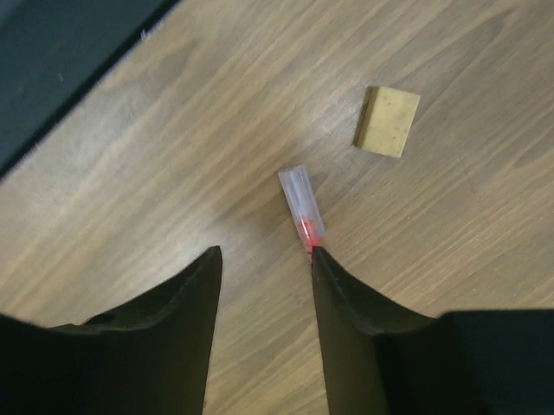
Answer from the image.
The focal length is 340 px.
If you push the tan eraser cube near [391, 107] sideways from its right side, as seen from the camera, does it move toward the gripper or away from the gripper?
Toward the gripper

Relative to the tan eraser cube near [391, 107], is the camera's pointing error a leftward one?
Yes

